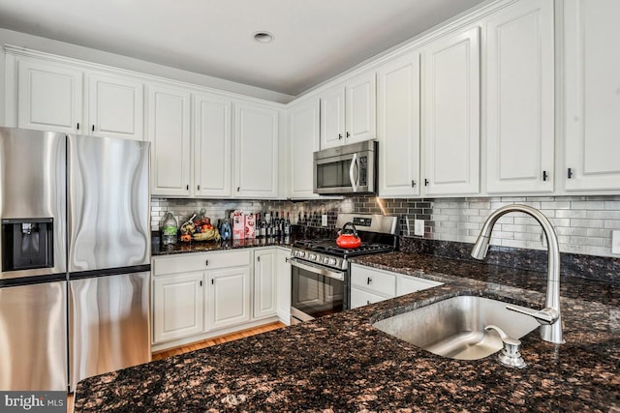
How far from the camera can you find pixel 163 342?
2.74 metres

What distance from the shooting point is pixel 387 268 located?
205 centimetres

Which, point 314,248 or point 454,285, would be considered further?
point 314,248

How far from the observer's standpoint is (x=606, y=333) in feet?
3.20

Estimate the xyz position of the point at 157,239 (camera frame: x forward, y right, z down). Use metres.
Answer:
(3.12, -1.48, 0.32)

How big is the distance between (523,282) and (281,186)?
2.54m

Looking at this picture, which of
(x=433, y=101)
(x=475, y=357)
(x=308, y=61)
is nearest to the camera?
(x=475, y=357)

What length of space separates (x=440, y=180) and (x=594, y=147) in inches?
31.2

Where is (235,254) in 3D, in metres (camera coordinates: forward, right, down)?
(3.04, -0.70, 0.46)

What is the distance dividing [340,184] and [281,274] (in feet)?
3.63

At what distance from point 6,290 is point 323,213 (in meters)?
2.56

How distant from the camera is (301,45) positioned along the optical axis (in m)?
2.75

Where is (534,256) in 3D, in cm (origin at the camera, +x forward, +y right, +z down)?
(190, 132, 30)

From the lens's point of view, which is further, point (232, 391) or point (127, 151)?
point (127, 151)

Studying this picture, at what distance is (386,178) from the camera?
251 cm

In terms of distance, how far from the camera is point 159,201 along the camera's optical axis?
10.4 feet

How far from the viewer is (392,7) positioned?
7.34ft

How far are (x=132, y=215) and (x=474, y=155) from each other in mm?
2327

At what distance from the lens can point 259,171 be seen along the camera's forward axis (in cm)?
349

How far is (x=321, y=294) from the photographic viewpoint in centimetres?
257

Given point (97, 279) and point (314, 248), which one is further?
point (314, 248)

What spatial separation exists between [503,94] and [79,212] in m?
2.71

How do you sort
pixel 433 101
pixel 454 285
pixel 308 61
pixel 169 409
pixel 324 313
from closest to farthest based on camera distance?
pixel 169 409 → pixel 454 285 → pixel 433 101 → pixel 324 313 → pixel 308 61
